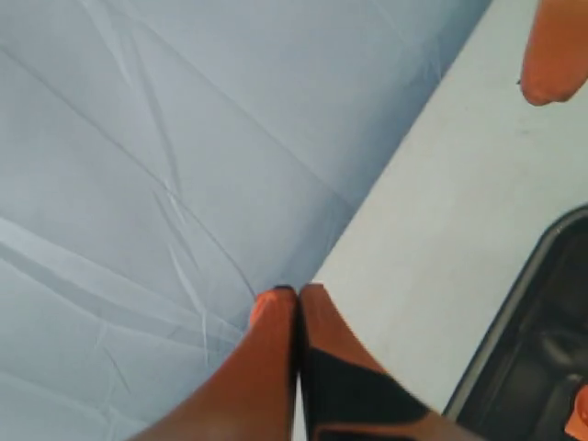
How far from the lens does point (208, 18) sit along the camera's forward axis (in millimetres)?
540

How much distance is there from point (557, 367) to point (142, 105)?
1.537ft

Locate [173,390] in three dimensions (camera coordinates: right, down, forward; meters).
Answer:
(-0.158, 0.252, 0.601)

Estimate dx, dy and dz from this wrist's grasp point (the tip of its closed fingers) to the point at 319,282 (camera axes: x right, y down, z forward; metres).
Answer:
(0.033, 0.077, 0.473)

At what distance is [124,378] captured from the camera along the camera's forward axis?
1.869 ft

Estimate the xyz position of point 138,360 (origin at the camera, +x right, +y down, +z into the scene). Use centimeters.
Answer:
(-19.5, 20.3, 57.4)

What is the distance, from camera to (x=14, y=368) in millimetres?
508

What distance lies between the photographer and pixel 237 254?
0.611m

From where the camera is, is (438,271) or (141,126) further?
(141,126)

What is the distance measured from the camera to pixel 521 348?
0.306m

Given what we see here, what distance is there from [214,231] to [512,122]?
380 millimetres

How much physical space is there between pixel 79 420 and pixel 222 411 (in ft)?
1.953

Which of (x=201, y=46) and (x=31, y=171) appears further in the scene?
(x=201, y=46)

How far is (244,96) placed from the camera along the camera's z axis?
0.577 m

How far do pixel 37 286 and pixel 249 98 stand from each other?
32.8 centimetres

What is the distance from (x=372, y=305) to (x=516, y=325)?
7.91 inches

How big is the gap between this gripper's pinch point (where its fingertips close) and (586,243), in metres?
0.281

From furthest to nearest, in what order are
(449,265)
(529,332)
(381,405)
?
1. (449,265)
2. (529,332)
3. (381,405)

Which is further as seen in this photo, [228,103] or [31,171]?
[228,103]

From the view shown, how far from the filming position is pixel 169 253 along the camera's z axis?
1.870 ft

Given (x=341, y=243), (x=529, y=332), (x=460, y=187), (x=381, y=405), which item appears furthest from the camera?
(x=341, y=243)

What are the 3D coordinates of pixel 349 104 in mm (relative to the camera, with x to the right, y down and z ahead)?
(81, -136, 646)

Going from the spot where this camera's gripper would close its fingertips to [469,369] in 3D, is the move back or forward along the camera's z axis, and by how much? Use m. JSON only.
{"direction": "forward", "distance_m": 0.195}

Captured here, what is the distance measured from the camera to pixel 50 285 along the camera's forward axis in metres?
0.513

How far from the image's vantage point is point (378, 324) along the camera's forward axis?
0.477 metres

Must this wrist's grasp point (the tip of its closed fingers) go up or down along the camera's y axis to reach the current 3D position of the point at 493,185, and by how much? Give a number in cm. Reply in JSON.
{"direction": "up", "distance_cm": 4.7}

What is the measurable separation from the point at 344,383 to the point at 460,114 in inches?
22.69
